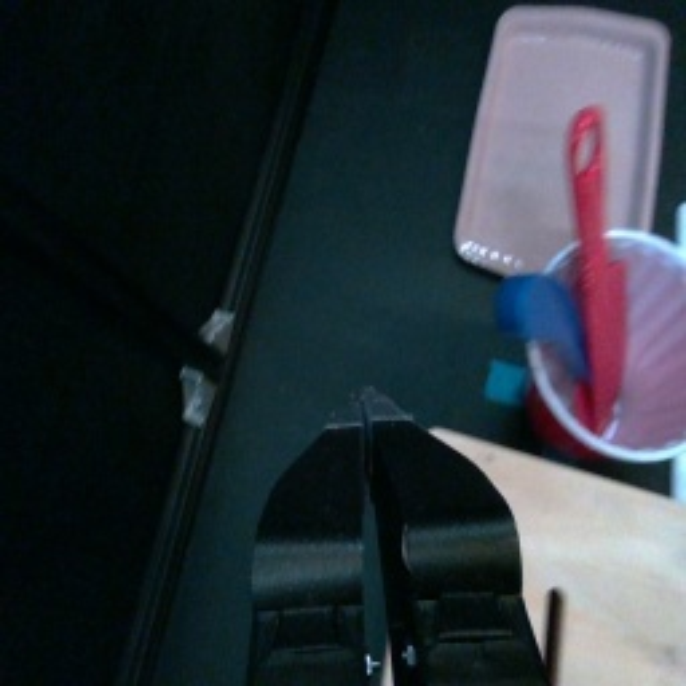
Quick one: depth of the spot at pixel (633,395)?
26.6 cm or so.
Quick one: depth of the spot at pixel (234,116)?
37.6 cm or so.
Quick one: depth of the spot at pixel (306,121)?
44.1 cm or so.
Quick one: depth of the spot at pixel (392,478)?
9.0 cm or so.
Quick one: depth of the spot at pixel (60,636)?
29.7 cm or so.
Quick one: depth of the spot at pixel (89,523)?
30.5 cm or so.
Estimate the true distance between the spot at pixel (545,213) and the spot at pixel (633,395).
The distance is about 15.2 cm.
Find the depth of the spot at pixel (545,213).
Roughly 36.9 cm from the viewpoint.
